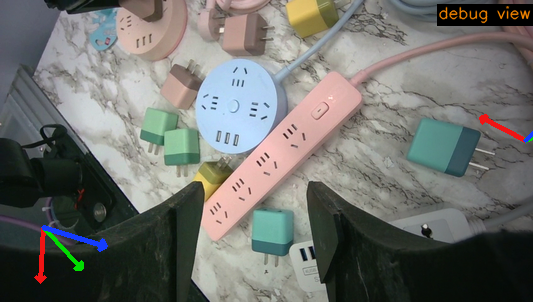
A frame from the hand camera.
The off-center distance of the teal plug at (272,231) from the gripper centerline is 0.01 m right.
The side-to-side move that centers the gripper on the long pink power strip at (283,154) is 0.02 m right.
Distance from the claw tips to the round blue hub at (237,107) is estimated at 0.17 m.
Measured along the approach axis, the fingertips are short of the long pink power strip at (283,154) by 0.10 m.
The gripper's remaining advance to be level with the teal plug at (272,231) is 0.04 m.
